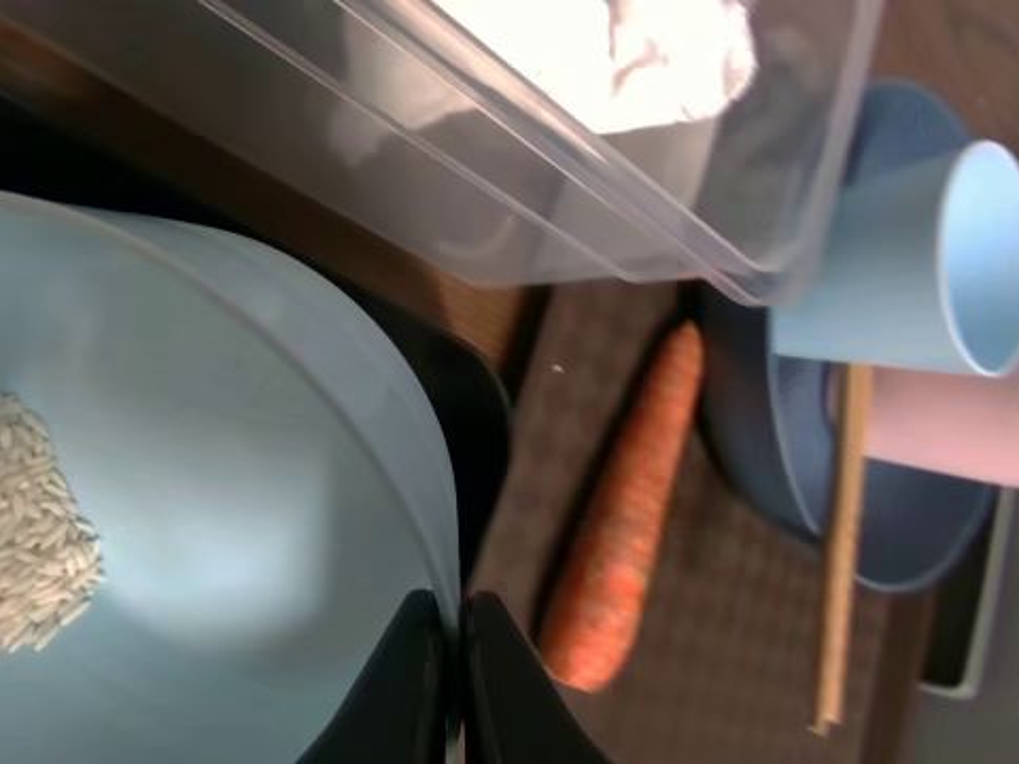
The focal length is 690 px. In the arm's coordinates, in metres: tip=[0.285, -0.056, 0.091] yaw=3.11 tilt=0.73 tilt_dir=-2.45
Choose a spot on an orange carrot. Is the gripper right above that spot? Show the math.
Orange carrot: pixel (589, 635)
Spot straight below the gripper: (299, 552)
Error right in the image: about 0.104 m
Error up in the image: about -0.045 m
Image right, in the arm's axes = (cos(yaw), sin(yaw)) = (cos(3.11), sin(3.11)) = (-1.000, 0.032)
Image up, in the arm's axes = (-sin(yaw), cos(yaw)) = (-0.032, -1.000)
Move = error right * image right + error up * image up = 0.104 * (-1.000, 0.032) + (-0.045) * (-0.032, -1.000) = (-0.103, 0.048) m
New position = tip + move = (0.285, -0.056) + (-0.103, 0.048) = (0.182, -0.008) m
Distance to move = sqrt((-0.103)^2 + 0.048^2) = 0.114 m
Lined up (within 0.02 m)? 0.114 >= 0.02, so no
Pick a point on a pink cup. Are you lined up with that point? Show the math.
Pink cup: pixel (1013, 431)
Spot straight below the gripper: (299, 552)
Error right in the image: about 0.258 m
Error up in the image: about 0.017 m
Image right, in the arm's axes = (cos(yaw), sin(yaw)) = (cos(3.11), sin(3.11)) = (-1.000, 0.032)
Image up, in the arm's axes = (-sin(yaw), cos(yaw)) = (-0.032, -1.000)
Move = error right * image right + error up * image up = 0.258 * (-1.000, 0.032) + 0.017 * (-0.032, -1.000) = (-0.259, -0.009) m
New position = tip + move = (0.285, -0.056) + (-0.259, -0.009) = (0.026, -0.065) m
Distance to move = sqrt((-0.259)^2 + (-0.009)^2) = 0.259 m
Lined up (within 0.02 m)? 0.259 >= 0.02, so no
